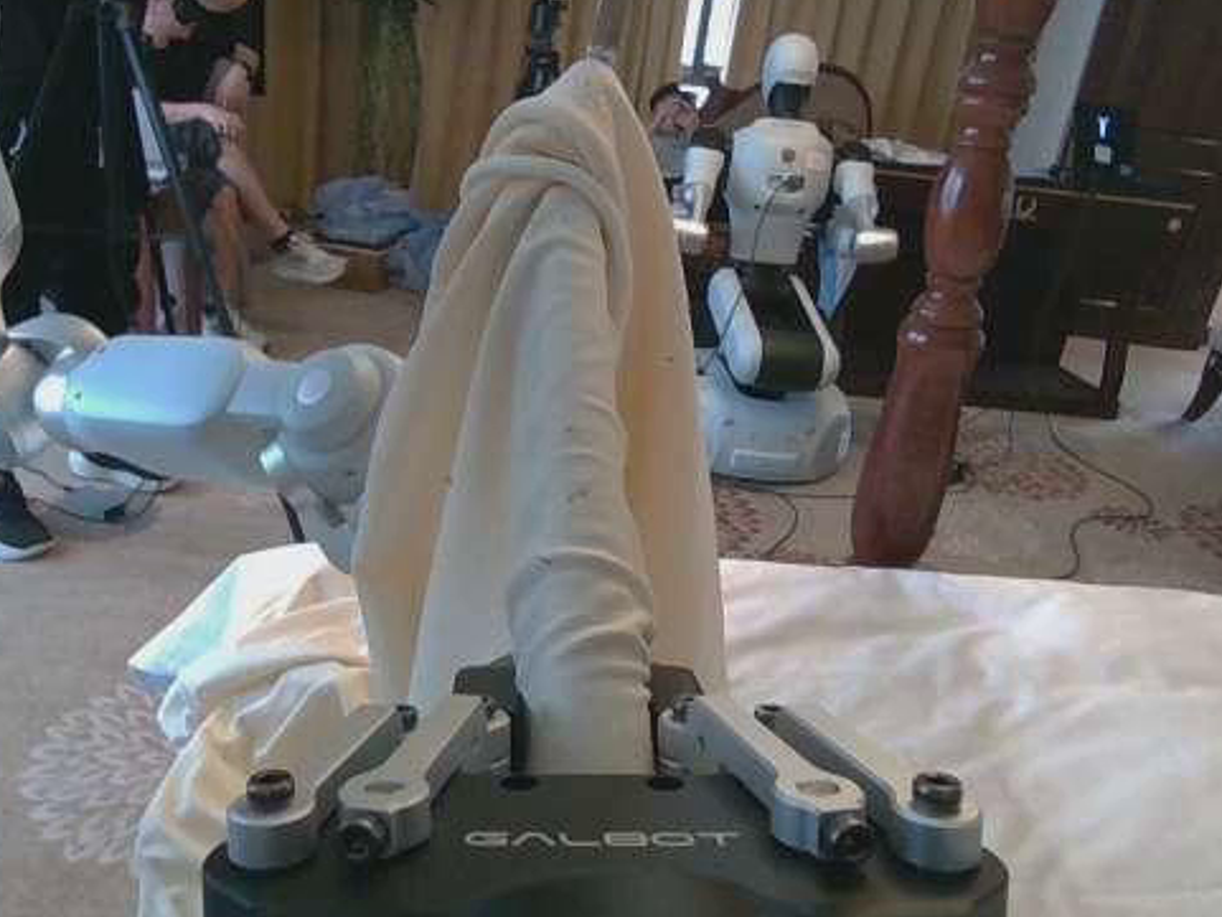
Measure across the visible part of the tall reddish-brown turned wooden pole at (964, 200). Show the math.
True size ≈ 7.3 cm
Opposite edges: (932, 193), (1004, 210)
Apparent size = √((1004 − 932)² + (210 − 193)²) = 74 px
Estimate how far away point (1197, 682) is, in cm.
85.5
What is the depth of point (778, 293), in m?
2.843
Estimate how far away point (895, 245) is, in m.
2.637
